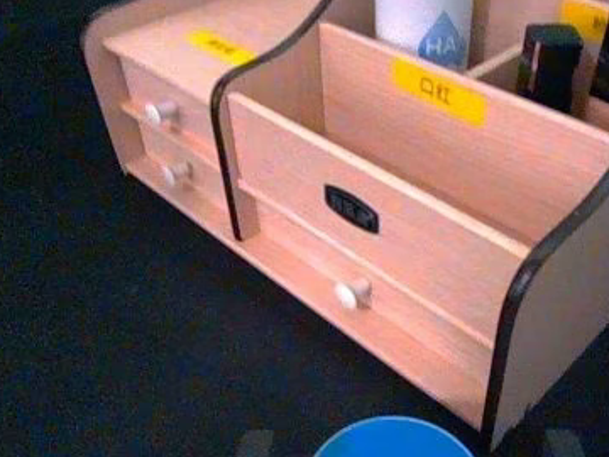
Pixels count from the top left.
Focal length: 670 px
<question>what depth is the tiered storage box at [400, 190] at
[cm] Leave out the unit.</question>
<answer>23.7</answer>
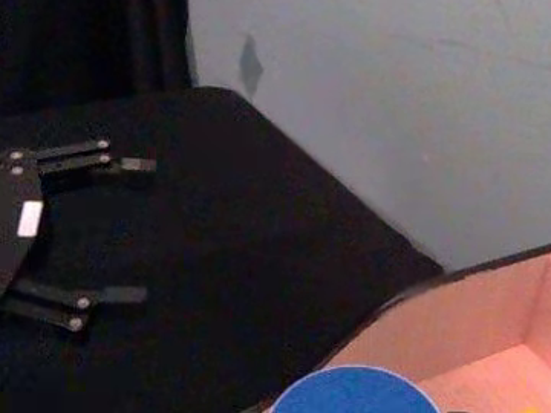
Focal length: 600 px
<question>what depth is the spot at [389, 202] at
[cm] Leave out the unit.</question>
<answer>52.7</answer>
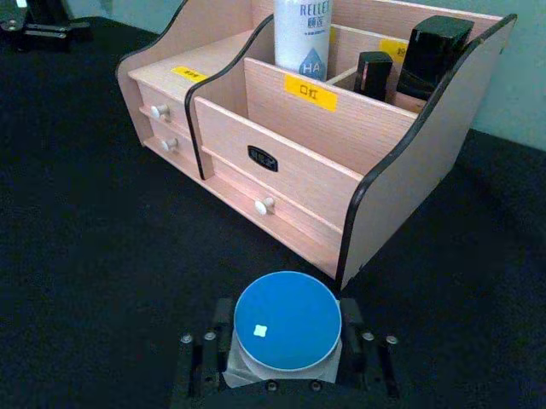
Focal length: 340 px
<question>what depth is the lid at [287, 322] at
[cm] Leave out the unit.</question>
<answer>14.5</answer>
